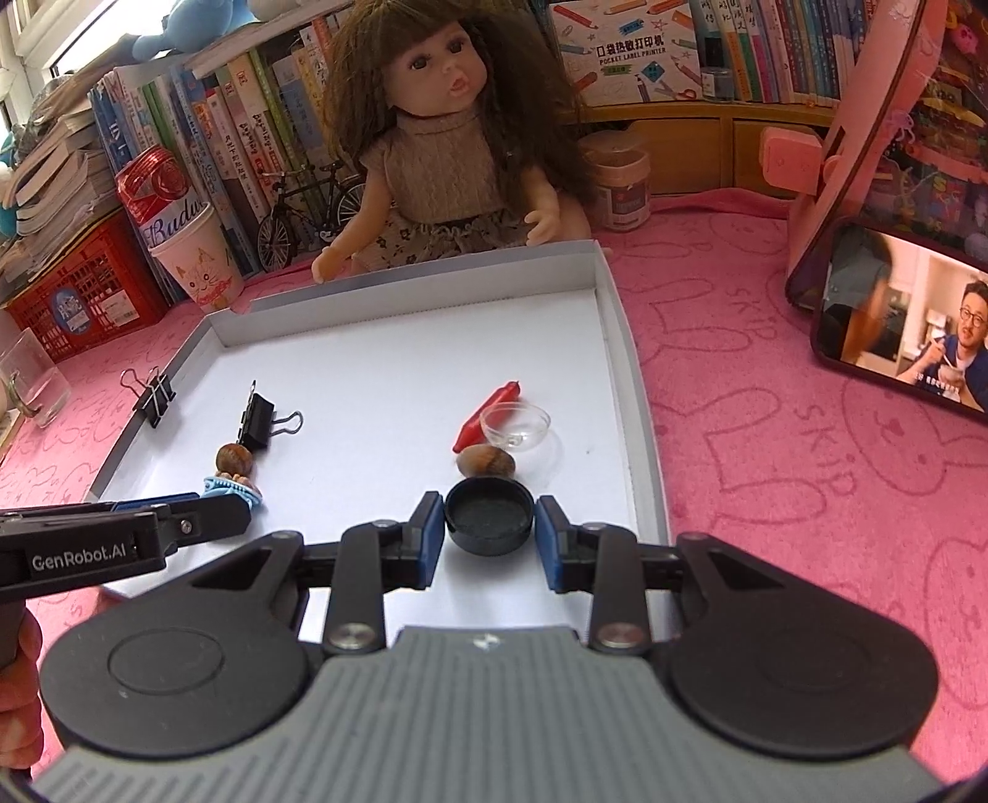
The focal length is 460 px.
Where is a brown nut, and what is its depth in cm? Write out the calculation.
Location: (481, 458)
Edges: (456, 460), (514, 461)
Size in the image = √((514 − 456)² + (461 − 460)²) = 58 px
Physical size ≈ 2.4 cm
Depth = focal length × physical size / size in the image = 460 × 2.4 / 58 = 19.0 cm
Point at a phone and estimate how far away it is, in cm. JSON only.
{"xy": [869, 327], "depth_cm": 17.5}
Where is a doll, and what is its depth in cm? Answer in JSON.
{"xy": [447, 99], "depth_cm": 25.2}
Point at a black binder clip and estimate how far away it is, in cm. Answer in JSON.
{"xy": [152, 394], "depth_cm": 25.3}
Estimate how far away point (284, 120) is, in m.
0.37
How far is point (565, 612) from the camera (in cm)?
14.9
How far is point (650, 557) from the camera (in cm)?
8.7
